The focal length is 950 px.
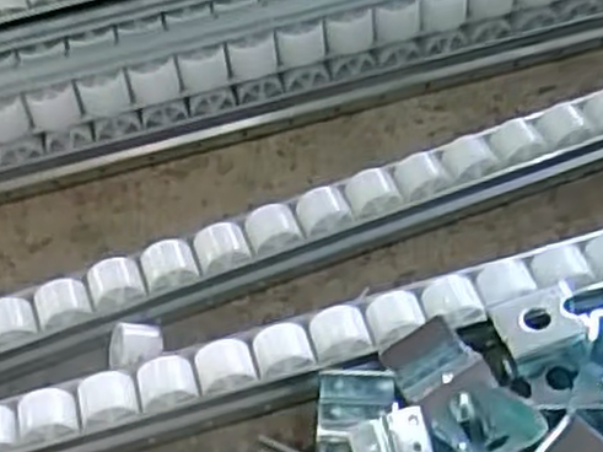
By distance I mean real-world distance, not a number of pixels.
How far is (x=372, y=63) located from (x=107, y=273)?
254mm

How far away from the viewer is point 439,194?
2.086 feet

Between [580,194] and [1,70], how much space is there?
16.48 inches

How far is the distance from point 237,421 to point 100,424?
84mm

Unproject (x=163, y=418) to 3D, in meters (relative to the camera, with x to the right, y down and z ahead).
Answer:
(-0.082, 0.115, 0.558)

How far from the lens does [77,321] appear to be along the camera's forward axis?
1.978 feet

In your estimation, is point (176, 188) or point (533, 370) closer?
point (533, 370)

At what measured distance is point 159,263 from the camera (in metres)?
0.61

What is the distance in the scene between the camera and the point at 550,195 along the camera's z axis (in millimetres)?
672

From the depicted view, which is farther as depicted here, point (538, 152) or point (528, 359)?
point (538, 152)

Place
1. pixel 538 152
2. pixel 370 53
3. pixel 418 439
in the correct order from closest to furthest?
pixel 418 439 → pixel 538 152 → pixel 370 53

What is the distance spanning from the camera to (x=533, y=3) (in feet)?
2.35

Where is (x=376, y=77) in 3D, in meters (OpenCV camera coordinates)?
(0.056, -0.109, 0.720)

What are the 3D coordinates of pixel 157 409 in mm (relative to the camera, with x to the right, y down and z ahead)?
(-85, 108, 553)

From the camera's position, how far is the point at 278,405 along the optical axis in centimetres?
57.7

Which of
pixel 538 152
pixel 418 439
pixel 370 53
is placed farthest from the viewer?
pixel 370 53

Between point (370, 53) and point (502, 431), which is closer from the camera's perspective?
point (502, 431)

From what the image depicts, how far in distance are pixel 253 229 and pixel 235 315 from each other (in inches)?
2.44

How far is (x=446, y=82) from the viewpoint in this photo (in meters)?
0.73

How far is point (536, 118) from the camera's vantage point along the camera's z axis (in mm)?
665

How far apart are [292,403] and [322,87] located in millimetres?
249

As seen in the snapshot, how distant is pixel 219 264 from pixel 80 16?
0.23 metres

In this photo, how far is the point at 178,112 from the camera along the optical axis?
69.7 cm
